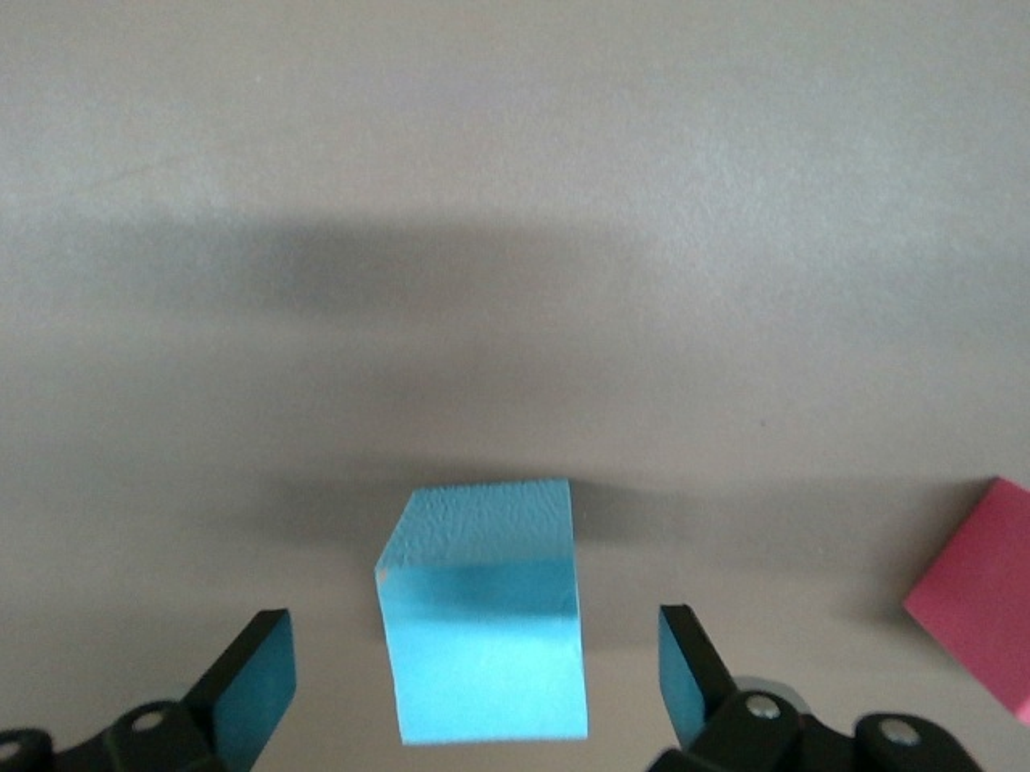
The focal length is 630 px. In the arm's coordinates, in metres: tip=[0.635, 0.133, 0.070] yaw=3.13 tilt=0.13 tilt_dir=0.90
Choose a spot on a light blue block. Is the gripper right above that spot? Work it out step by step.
Light blue block: pixel (483, 628)
Spot straight below the gripper: (482, 595)
Error right in the picture ≈ 0.000 m
Error up in the picture ≈ -0.010 m
Picture right, in the arm's axes = (cos(yaw), sin(yaw)) = (cos(3.13), sin(3.13)) = (-1.000, 0.012)
Picture up, in the arm's axes = (-sin(yaw), cos(yaw)) = (-0.012, -1.000)
Move = error right × picture right + error up × picture up = 0.000 × (-1.000, 0.012) + (-0.010) × (-0.012, -1.000) = (0.000, 0.010) m
New position = tip + move = (0.635, 0.133) + (0.000, 0.010) = (0.635, 0.143) m
Distance to move = √(0.000² + 0.010²) = 0.010 m
Lined up (within 0.02 m)? 0.010 < 0.02, so yes
